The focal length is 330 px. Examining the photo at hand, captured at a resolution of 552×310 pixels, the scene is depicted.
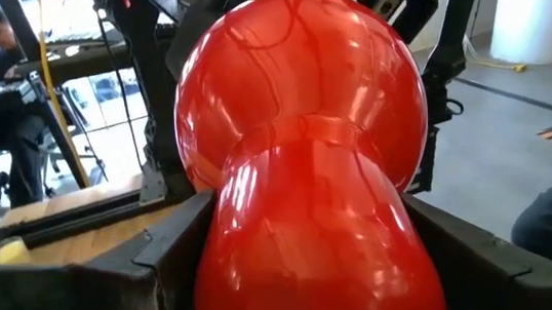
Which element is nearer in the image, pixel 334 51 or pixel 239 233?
pixel 239 233

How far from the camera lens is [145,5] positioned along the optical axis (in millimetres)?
480

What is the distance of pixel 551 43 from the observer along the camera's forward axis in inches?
103.58

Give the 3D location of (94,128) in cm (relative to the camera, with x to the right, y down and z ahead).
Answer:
(-166.3, -24.0, 298.5)

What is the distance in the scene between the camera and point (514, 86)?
2587 millimetres

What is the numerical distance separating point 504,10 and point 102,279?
359.8cm

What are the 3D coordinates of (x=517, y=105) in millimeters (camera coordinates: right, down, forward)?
(1682, -347, 2335)

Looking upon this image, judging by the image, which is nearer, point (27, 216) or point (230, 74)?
point (230, 74)

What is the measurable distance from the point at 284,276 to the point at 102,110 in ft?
11.167

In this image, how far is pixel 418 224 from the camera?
0.085 m

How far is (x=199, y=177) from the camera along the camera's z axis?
0.121 meters

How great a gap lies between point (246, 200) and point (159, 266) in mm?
24

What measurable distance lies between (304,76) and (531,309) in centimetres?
7.6

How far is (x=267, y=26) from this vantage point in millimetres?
110

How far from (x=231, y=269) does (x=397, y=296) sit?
3.2 cm

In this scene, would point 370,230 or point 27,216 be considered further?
point 27,216

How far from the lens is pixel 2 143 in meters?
2.041

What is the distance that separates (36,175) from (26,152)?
0.161 metres

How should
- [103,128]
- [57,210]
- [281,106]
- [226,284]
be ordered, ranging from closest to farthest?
1. [226,284]
2. [281,106]
3. [57,210]
4. [103,128]

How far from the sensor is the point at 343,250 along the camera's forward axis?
0.063 meters

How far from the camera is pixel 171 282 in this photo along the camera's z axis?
2.68 inches

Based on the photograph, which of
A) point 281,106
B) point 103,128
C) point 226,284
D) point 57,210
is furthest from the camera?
point 103,128

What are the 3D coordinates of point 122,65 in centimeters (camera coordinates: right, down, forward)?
(-38.9, -22.7, 82.3)
